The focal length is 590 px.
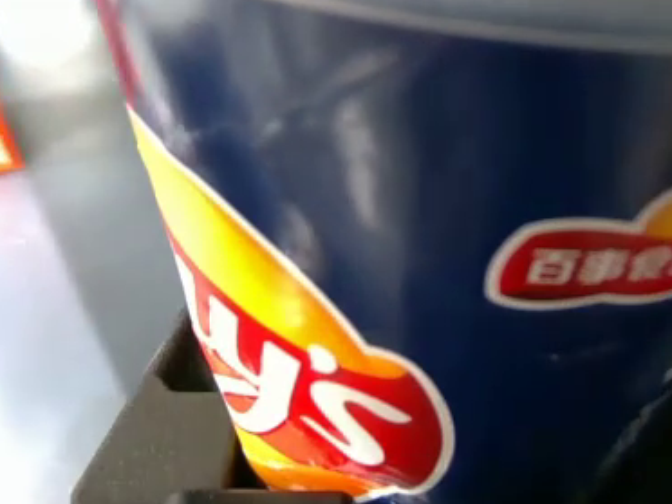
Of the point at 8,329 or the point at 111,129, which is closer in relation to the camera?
the point at 8,329

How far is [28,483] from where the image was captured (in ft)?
0.939

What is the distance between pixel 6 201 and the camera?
438mm

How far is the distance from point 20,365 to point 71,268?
0.078 metres

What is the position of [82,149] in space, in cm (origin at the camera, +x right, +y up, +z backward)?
(-20.7, 8.4, -48.4)

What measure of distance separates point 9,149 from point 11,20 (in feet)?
0.814

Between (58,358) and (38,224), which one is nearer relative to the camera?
(58,358)

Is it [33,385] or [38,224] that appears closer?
[33,385]

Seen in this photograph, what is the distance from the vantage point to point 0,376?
0.329 meters

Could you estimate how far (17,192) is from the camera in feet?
1.459

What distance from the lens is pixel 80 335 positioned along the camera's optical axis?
35.1 centimetres

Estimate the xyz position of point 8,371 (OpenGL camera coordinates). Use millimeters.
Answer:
(-181, -66, -332)

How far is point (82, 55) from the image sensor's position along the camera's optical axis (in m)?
0.585

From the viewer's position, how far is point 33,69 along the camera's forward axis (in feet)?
1.862

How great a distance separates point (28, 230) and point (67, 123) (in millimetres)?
133

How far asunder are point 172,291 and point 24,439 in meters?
0.115

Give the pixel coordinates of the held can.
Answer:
[539,217]

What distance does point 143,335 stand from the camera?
351mm
